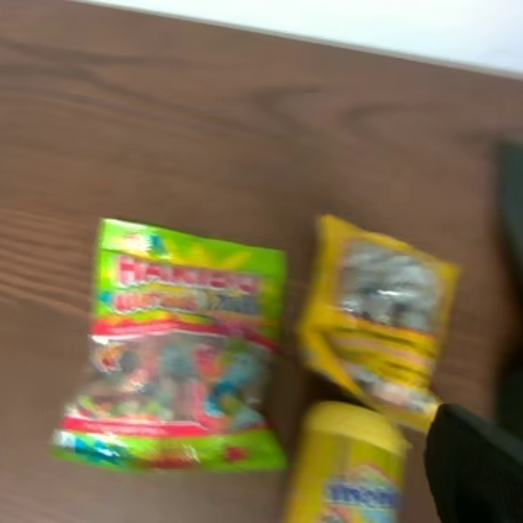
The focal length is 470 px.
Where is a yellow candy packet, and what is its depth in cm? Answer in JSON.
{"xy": [382, 288], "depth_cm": 33.4}
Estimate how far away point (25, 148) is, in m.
0.42
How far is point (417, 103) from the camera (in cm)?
45.9
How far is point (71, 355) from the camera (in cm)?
34.1
